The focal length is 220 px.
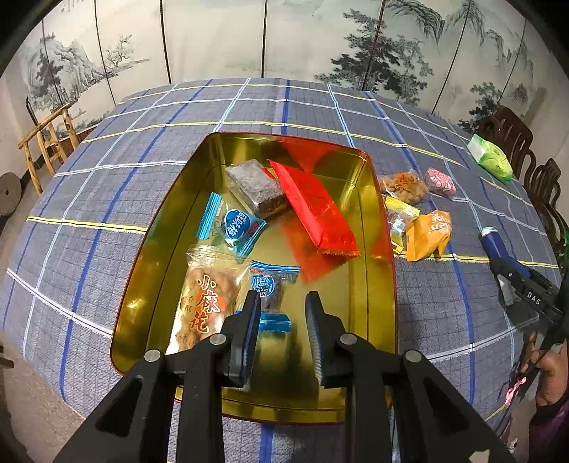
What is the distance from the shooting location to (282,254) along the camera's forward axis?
0.635 ft

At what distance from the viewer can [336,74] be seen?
2.613 feet

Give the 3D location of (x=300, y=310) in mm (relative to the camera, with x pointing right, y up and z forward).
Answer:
(14, -54, 168)

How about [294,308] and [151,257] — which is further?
[294,308]

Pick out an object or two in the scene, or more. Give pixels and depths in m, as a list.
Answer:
- checked blue-grey tablecloth (106, 199): 0.213 m
- shiny red foil packet (314, 210): 0.177 m
- yellow-edged wrapper (396, 221): 0.196 m
- orange packet (428, 232): 0.191 m
- pink printed sweet (440, 182): 0.244 m
- shallow rectangular gold tin (376, 228): 0.174 m

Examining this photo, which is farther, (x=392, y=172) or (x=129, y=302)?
(x=392, y=172)

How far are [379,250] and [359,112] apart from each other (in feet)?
1.173

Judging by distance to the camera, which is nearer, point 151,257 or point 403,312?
point 151,257

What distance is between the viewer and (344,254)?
18.0cm

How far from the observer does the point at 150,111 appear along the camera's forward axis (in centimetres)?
34.9

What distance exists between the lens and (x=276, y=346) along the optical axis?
152 mm

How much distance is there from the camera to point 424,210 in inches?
9.46

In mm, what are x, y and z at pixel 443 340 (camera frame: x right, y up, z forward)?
(156, -95, 154)

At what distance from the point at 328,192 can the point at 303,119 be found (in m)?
0.180

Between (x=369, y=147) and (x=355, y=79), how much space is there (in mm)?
840

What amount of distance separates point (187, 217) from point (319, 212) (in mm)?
123

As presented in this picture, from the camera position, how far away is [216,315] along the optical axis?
0.464 ft

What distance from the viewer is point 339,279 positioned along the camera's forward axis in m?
0.184
